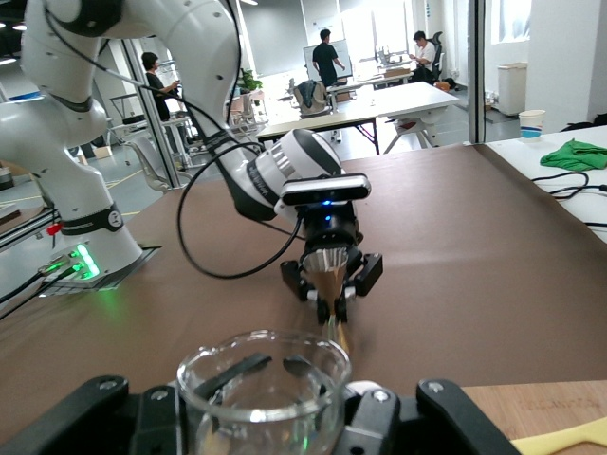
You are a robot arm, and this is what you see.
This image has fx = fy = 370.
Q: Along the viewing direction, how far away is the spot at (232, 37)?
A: approx. 54.0 cm
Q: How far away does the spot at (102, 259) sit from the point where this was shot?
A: approx. 81.6 cm
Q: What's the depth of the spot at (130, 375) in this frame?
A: approx. 52.5 cm
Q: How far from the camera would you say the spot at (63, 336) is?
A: approx. 65.2 cm
